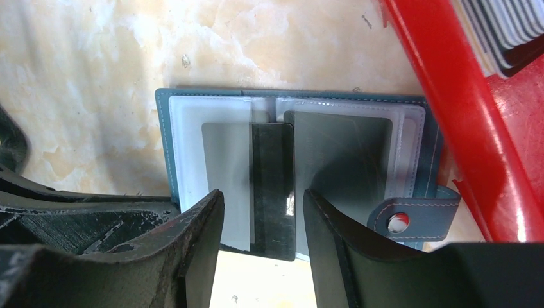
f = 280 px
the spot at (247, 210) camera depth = 165mm
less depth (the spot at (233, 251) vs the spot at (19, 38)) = the spot at (233, 251)
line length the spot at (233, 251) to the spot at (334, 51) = 133mm
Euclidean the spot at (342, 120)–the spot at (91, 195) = 169mm
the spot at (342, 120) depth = 132mm
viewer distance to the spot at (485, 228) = 111mm
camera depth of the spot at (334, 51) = 135mm
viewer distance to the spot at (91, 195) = 184mm
